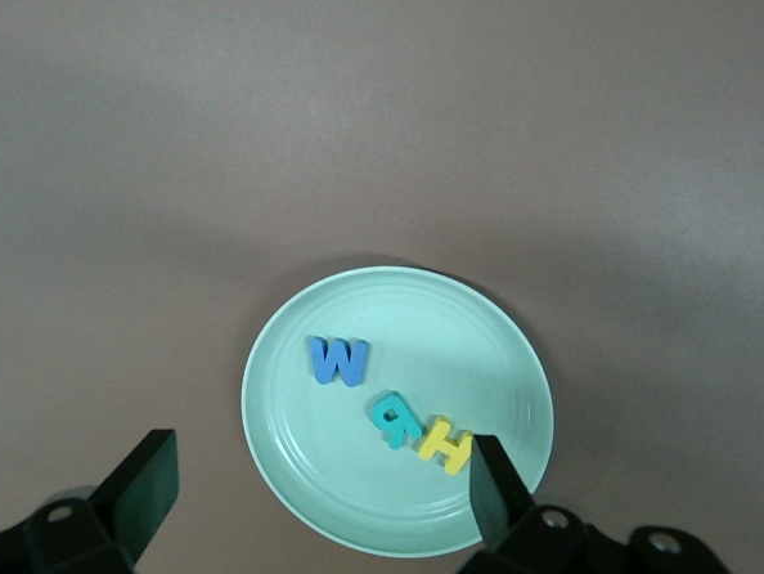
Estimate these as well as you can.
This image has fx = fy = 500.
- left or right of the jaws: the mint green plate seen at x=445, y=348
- right
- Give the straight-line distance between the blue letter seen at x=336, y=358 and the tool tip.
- 17.0 cm
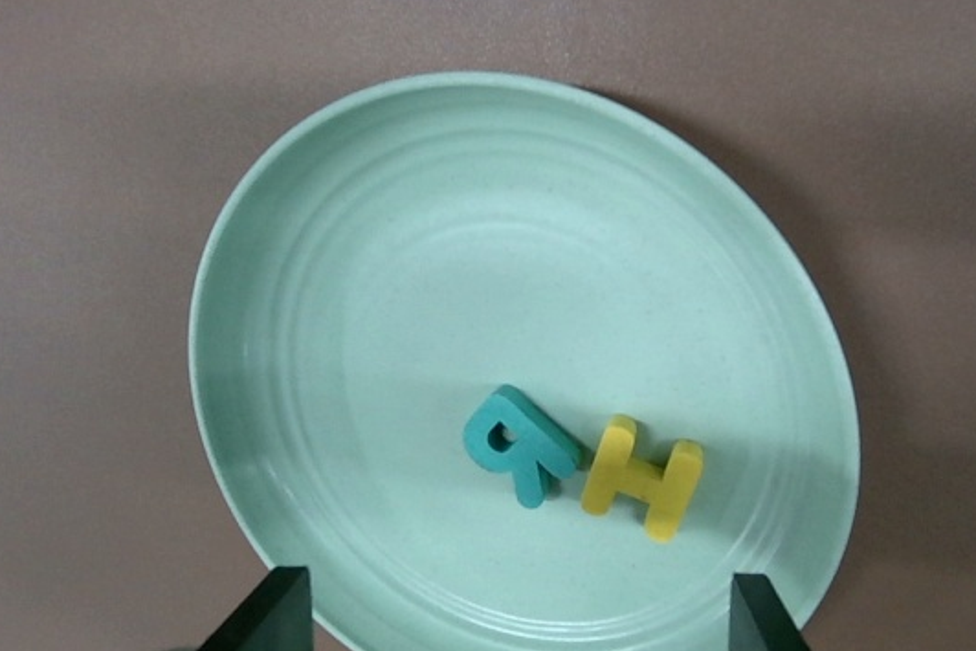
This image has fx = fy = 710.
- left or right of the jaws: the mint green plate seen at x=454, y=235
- left
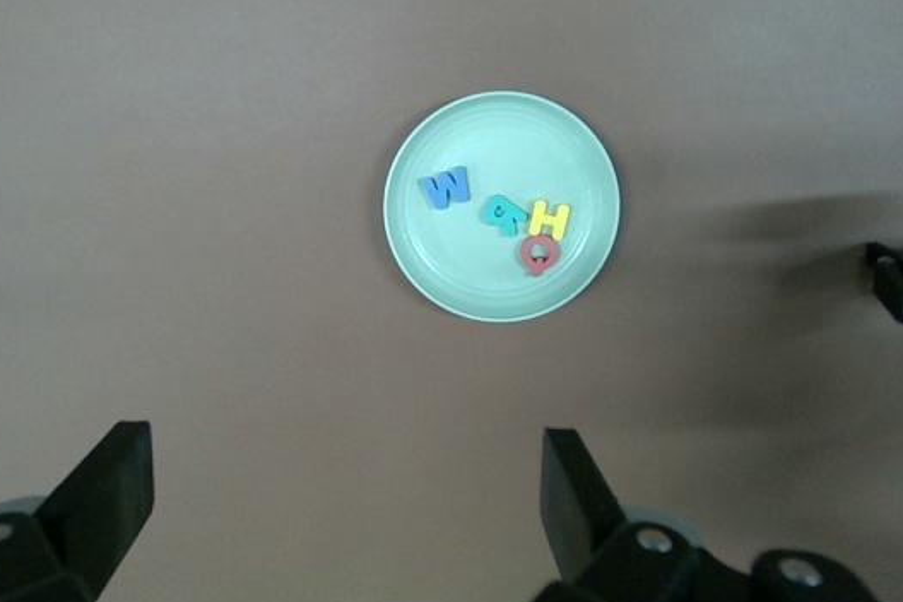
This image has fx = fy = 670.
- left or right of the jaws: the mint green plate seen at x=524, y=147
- right
